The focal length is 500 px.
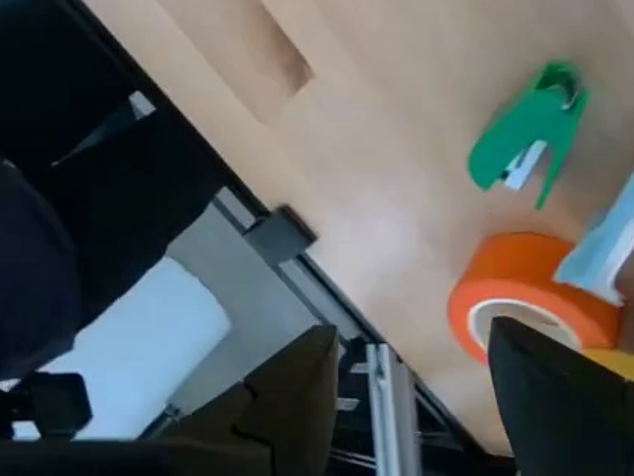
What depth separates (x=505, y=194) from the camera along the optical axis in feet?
0.544

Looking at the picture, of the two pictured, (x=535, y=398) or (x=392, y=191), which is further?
(x=392, y=191)

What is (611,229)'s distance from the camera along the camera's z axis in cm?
12.7

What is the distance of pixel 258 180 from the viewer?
253mm

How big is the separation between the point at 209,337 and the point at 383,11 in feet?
9.678

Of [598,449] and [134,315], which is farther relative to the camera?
[134,315]

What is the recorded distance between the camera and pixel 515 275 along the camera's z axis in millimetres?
161

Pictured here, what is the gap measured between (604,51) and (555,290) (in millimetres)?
73

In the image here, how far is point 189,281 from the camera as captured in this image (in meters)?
2.815

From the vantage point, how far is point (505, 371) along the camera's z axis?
91 mm

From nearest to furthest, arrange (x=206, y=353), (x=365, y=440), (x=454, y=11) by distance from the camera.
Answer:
(x=454, y=11)
(x=365, y=440)
(x=206, y=353)

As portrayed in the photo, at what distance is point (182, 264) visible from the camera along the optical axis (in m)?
2.840

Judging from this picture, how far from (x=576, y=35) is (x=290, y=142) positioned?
0.407 ft

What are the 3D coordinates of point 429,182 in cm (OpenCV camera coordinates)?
(4.2, -2.1, 18.4)

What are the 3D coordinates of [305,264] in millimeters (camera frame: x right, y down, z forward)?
(-6, 15, 279)

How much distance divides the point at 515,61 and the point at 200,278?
280.7 centimetres

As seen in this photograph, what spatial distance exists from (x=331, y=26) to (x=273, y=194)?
10.3 cm

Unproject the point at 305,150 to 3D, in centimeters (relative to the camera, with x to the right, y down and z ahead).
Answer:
(-0.4, -3.7, 21.5)

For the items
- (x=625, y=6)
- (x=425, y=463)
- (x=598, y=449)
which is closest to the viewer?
(x=598, y=449)

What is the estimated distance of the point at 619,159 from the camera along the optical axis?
0.134 m

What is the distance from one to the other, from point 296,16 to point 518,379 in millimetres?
139

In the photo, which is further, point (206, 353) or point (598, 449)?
point (206, 353)

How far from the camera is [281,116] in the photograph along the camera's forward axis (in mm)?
210
